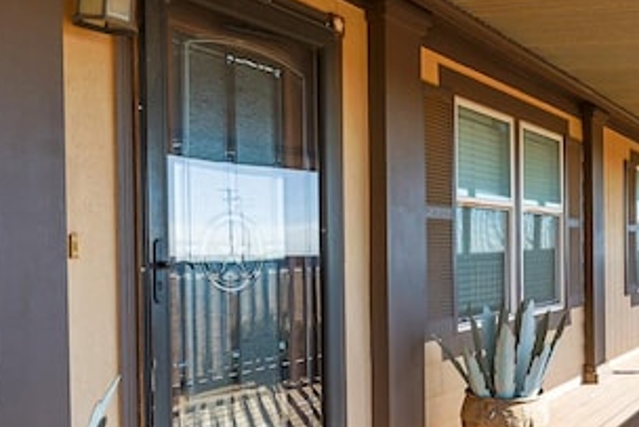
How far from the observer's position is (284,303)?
3185 mm

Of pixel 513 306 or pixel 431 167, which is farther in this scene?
pixel 513 306

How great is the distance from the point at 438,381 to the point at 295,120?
1.75 m

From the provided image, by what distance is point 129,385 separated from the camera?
2.55m

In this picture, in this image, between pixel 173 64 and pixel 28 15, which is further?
pixel 173 64

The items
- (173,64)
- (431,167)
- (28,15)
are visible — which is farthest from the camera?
(431,167)

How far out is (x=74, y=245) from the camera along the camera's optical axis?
2413 mm

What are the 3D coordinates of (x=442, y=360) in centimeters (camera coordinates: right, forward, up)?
(69, 419, -82)

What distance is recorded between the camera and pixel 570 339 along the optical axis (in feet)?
19.2

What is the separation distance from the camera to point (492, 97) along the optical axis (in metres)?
4.86

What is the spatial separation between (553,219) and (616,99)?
122 cm

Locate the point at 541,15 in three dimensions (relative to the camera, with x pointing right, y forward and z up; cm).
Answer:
(118, 398, 105)

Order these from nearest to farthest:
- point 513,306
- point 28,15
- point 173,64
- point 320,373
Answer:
1. point 28,15
2. point 173,64
3. point 320,373
4. point 513,306

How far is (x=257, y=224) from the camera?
9.98ft

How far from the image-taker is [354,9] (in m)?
3.66

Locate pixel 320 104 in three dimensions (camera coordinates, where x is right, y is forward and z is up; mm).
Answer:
(17, 3378, 468)

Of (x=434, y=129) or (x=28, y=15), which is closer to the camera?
(x=28, y=15)

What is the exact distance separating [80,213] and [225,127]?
703mm

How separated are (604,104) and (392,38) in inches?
124

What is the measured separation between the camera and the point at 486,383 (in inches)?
143

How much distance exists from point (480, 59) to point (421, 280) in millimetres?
1644

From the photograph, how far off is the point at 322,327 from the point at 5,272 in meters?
1.49

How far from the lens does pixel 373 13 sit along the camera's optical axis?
12.1 feet
